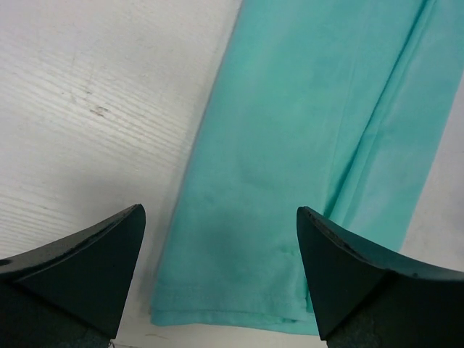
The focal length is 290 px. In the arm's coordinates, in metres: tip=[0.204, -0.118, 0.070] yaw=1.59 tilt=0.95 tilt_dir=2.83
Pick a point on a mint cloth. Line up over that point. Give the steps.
Mint cloth: at (326, 115)
Going straight down, the gripper lands at: (192, 200)
Gap right in the picture ≈ 0.114 m
Gap up in the picture ≈ 0.069 m
Picture right, in the arm's axes = (cos(yaw), sin(yaw)) = (cos(1.59), sin(1.59)) = (-0.019, 1.000)
Picture up, in the arm's axes = (-sin(yaw), cos(yaw)) = (-1.000, -0.019)
Move = gap right * picture right + gap up * picture up = 0.114 * (-0.019, 1.000) + 0.069 * (-1.000, -0.019) = (-0.071, 0.113) m
New position = tip + move = (0.204, -0.118) + (-0.071, 0.113) = (0.133, -0.005) m
Distance to move = sqrt((-0.071)^2 + 0.113^2) = 0.133 m
Lined up already (within 0.02 m)? 0.133 >= 0.02, so no
